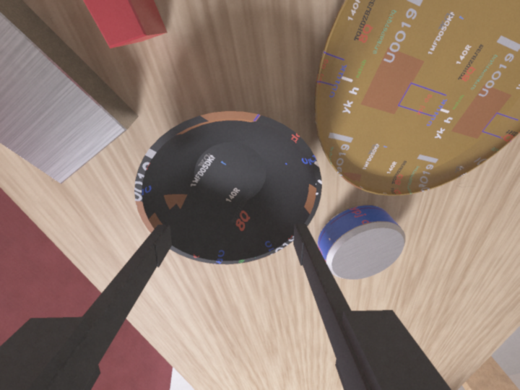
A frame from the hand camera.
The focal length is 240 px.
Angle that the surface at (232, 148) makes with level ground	0°
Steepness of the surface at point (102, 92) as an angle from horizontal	90°
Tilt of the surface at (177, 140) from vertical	31°
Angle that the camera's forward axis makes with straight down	36°
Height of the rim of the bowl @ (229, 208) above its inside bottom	1.6in
